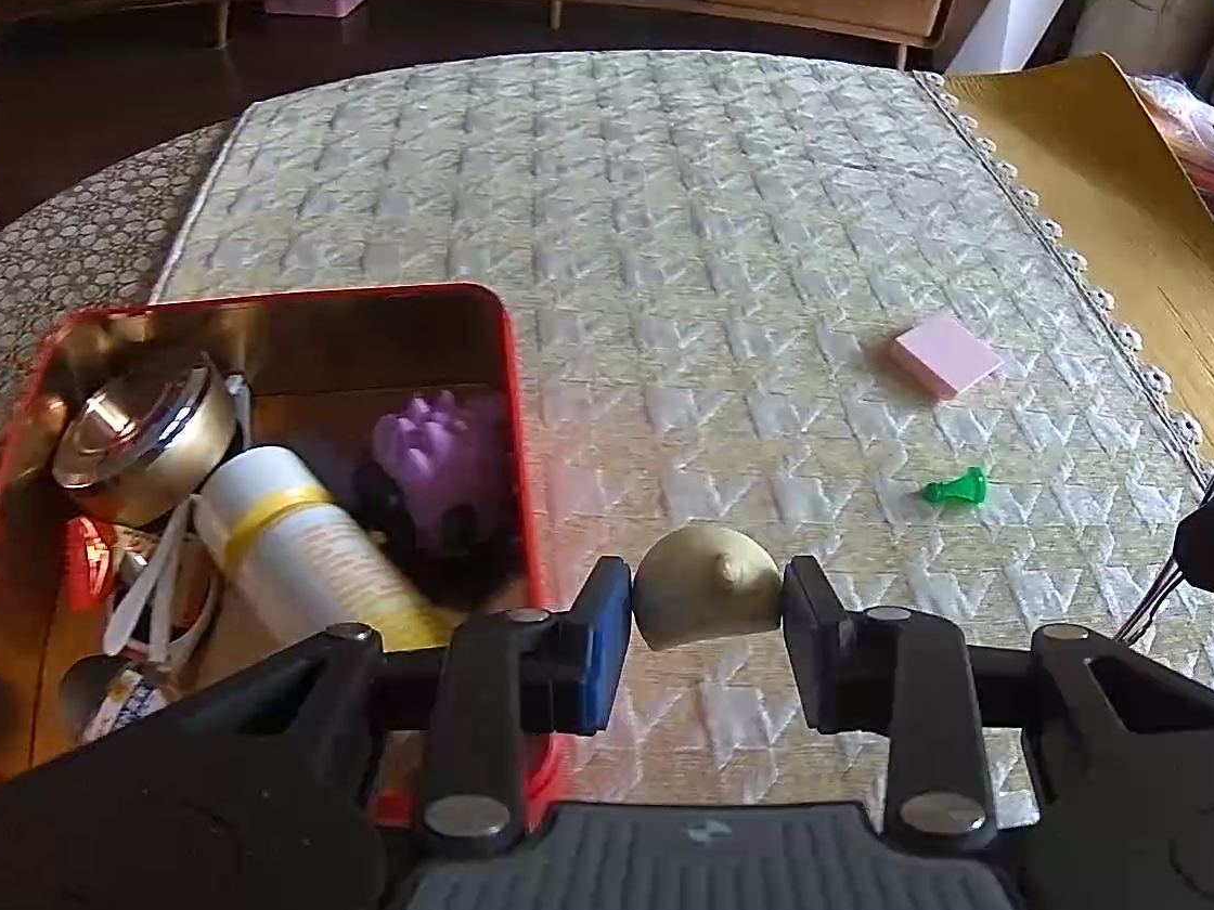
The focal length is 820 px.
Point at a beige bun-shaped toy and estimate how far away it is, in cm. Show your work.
Position in the image: (705, 582)
Edge pixels: (694, 524), (714, 637)
Apparent size = √((714 - 694)² + (637 - 524)²) = 115 px
Real size ≈ 2.1 cm
Distance from the camera = focal length × real size / apparent size = 820 × 2.1 / 115 = 15.0 cm
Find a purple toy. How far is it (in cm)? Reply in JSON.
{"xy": [446, 450], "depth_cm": 24.3}
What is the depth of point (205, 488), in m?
0.223
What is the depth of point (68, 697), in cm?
18.4
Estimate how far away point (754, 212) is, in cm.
45.4
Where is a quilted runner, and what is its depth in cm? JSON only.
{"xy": [705, 239], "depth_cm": 42.9}
